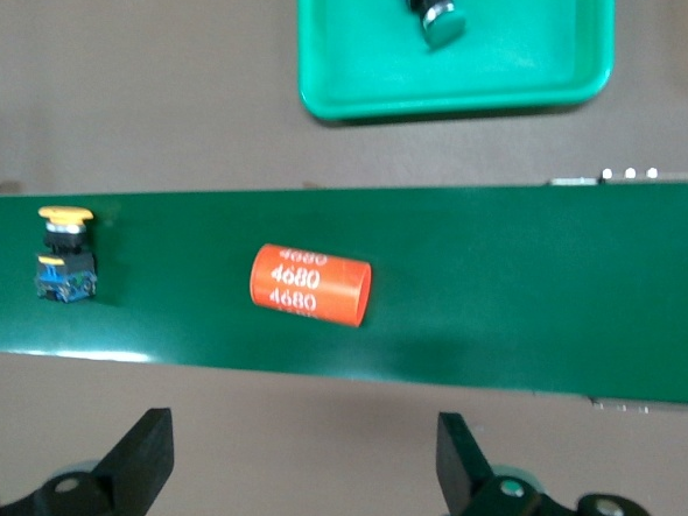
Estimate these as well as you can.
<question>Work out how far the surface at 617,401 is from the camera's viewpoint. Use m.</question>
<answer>Approximately 0.315 meters.</answer>
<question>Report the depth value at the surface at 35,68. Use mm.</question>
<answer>Approximately 483 millimeters.</answer>
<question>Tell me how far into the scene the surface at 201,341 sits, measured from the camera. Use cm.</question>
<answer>Approximately 37.6 centimeters.</answer>
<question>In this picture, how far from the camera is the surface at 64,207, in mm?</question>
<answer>Approximately 395 millimeters.</answer>
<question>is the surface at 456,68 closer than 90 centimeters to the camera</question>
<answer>Yes.</answer>
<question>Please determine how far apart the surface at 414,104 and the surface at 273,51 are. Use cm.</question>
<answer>Approximately 15.0 centimeters.</answer>
